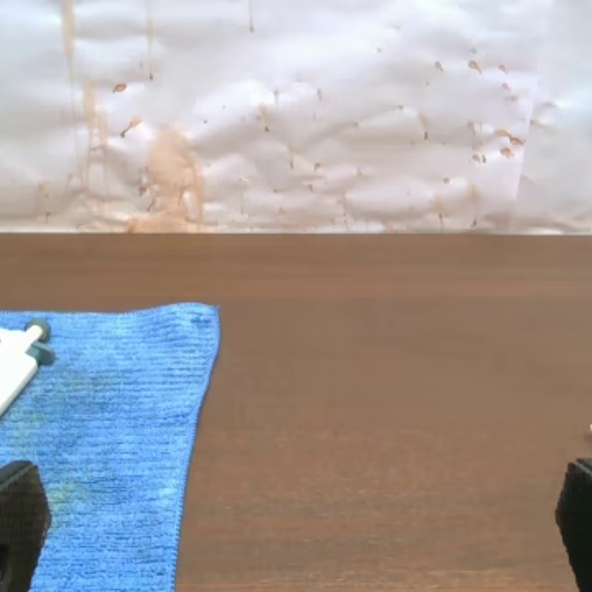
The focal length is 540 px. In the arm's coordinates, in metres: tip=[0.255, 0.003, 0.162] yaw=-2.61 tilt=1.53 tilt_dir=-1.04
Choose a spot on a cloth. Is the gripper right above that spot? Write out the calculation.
Cloth: pixel (97, 421)
Where the gripper would land: below the picture
Offset right in the picture ≈ -0.134 m
Offset up in the picture ≈ 0.190 m
Picture right, in the arm's axes = (cos(yaw), sin(yaw)) = (cos(-2.61), sin(-2.61)) = (-0.862, -0.507)
Picture up, in the arm's axes = (-sin(yaw), cos(yaw)) = (0.507, -0.862)
Move = offset right · picture right + offset up · picture up = -0.134 · (-0.862, -0.507) + 0.190 · (0.507, -0.862) = (0.212, -0.096) m
New position = tip + move = (0.255, 0.003) + (0.212, -0.096) = (0.467, -0.093) m
Length of the move = √(0.212² + (-0.096)²) = 0.233 m
Lined up (within 0.02 m)? 0.233 ≥ 0.02, so no
